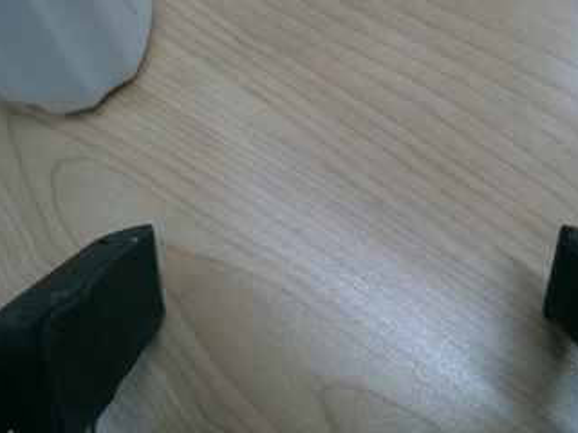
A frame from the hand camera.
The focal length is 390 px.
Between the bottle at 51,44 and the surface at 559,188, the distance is 143mm.
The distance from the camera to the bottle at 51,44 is 107mm.
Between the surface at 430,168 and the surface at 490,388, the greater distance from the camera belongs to the surface at 430,168.
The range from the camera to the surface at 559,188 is 104mm.
